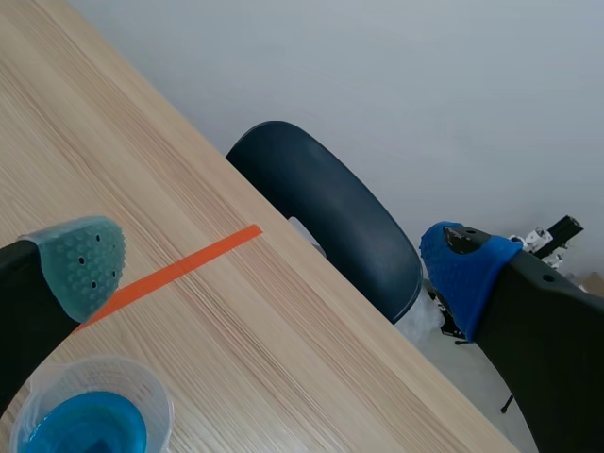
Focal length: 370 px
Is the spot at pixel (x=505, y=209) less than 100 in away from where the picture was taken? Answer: yes
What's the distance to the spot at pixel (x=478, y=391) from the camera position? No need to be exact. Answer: ~193 cm
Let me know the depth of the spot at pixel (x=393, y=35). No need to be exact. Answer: ~105 cm
